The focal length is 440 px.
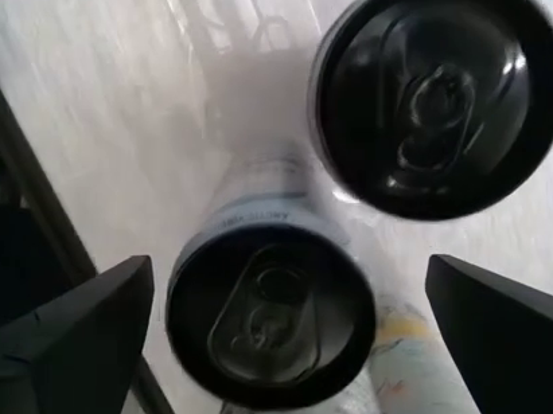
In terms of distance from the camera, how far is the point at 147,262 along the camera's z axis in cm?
10.3

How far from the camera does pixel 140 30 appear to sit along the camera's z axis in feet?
0.79

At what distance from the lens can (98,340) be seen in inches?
3.02

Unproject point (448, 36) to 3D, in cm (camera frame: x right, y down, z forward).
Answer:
(3.5, -3.5, 9.0)

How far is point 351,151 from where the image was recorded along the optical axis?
0.325ft

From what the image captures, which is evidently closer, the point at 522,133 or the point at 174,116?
the point at 522,133

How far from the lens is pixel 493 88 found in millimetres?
93

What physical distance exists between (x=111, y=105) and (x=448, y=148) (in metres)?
0.21

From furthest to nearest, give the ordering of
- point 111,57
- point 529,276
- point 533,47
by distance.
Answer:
point 529,276 > point 111,57 > point 533,47

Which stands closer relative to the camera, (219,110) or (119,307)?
(119,307)

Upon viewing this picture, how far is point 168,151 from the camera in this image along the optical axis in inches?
10.28

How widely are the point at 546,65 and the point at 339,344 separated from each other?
7.5cm

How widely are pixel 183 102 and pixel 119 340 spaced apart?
0.625ft

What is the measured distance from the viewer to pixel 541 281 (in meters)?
0.29

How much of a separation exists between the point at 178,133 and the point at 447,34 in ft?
0.63

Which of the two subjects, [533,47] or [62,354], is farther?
[533,47]

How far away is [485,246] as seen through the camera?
0.918 ft

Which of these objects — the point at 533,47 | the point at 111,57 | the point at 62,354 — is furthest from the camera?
the point at 111,57

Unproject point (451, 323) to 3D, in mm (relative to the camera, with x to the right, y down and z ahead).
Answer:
(38, 26, 99)

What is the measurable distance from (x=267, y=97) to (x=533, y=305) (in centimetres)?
19.8

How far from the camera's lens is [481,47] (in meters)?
0.09

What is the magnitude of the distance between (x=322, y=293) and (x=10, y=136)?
23.9 cm

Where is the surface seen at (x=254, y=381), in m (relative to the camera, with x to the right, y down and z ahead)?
(-0.005, 0.043, 0.109)
